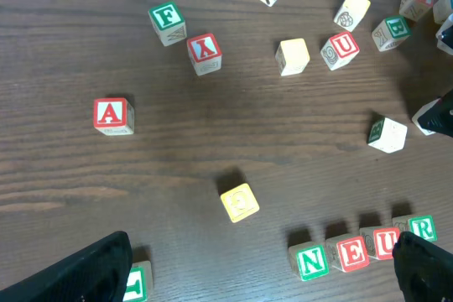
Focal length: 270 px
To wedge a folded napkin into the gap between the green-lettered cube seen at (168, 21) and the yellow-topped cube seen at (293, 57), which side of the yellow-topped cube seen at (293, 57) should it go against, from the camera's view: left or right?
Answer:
left
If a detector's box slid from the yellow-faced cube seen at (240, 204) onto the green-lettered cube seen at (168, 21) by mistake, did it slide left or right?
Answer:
left
